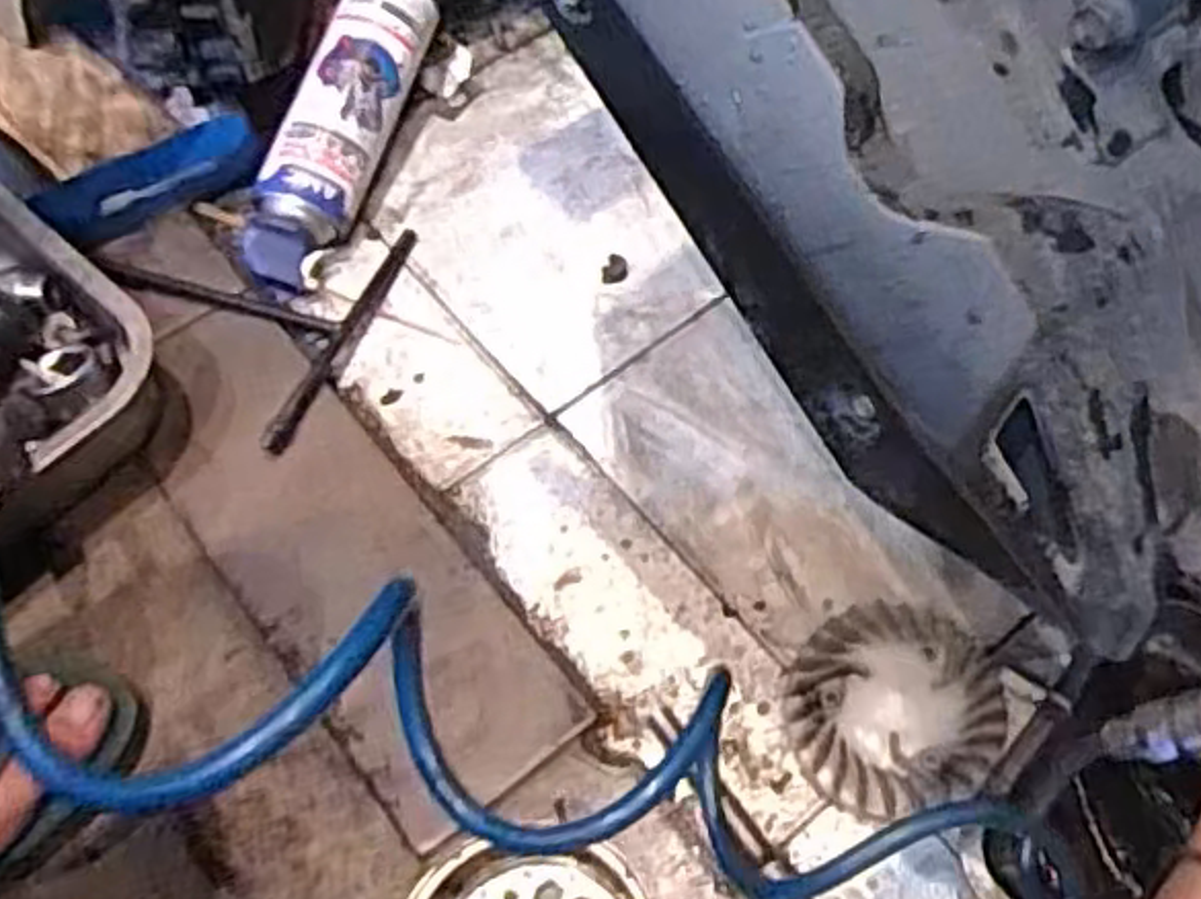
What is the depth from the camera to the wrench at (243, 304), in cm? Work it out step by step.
Edges: (96, 263), (419, 238)
Real size parallel to the image plane ≈ 21.7 cm
Apparent size = √((419 − 96)² + (263 − 238)²) = 324 px
Focal length ≈ 1170 px
Depth = focal length × real size ÷ apparent size = 1170 × 21.7 ÷ 324 = 78.4 cm
